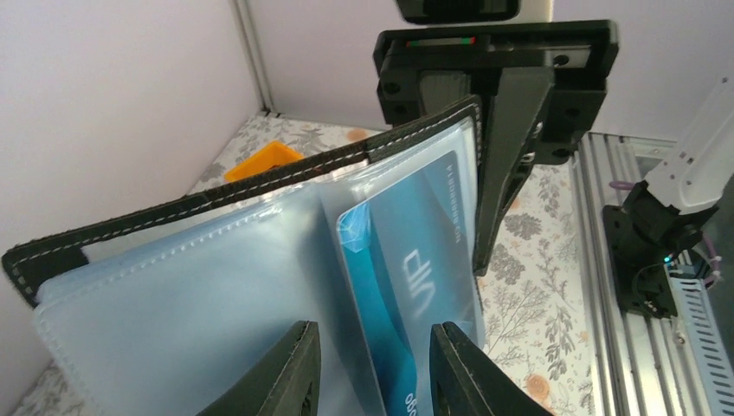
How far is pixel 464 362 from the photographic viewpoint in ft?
0.233

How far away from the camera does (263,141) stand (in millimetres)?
819

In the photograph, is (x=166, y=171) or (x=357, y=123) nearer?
(x=166, y=171)

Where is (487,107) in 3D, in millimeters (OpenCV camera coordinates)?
(50, -41, 157)

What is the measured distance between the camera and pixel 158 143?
2.076 feet

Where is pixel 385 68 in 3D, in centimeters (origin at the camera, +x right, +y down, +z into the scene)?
(0.8, -6.1, 16.5)

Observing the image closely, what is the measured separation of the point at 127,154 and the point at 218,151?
0.229 m

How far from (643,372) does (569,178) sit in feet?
1.161

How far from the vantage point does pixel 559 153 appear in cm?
19.0

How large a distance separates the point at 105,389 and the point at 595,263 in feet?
2.117

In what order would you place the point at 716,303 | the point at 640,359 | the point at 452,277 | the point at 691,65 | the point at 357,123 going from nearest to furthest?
the point at 452,277, the point at 640,359, the point at 716,303, the point at 691,65, the point at 357,123

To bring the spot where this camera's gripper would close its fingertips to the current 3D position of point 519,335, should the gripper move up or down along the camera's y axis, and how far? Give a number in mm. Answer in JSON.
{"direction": "down", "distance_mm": 141}

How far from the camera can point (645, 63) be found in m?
0.661

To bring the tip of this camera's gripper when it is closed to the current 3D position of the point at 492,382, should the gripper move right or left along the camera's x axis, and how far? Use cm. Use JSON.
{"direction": "right", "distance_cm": 1.9}

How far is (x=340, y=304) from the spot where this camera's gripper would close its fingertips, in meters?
0.014

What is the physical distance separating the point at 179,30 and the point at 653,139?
3.042ft

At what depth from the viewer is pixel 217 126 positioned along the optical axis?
77.8 centimetres

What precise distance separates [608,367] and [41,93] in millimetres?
779

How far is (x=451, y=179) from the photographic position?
12.0 centimetres

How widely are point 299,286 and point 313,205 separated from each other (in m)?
0.021

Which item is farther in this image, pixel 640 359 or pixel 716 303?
pixel 716 303

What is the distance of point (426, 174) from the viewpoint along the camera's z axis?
0.110 m

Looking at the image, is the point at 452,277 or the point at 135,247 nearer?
the point at 135,247

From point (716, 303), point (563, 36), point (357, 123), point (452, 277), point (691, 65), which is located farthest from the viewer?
point (357, 123)

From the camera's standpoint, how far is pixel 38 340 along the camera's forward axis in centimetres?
49.3

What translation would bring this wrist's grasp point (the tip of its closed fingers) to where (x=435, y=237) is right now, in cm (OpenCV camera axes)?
(1.9, -2.5, 2.1)

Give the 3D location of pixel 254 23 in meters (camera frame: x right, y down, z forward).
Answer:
(-0.243, -0.390, 0.795)
